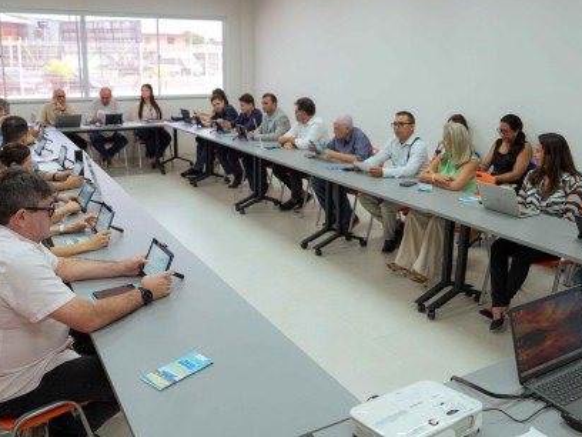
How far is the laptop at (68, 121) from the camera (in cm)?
749.6
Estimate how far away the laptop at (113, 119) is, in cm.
791.0
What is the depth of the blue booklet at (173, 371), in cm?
163.6
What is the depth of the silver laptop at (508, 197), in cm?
330.7
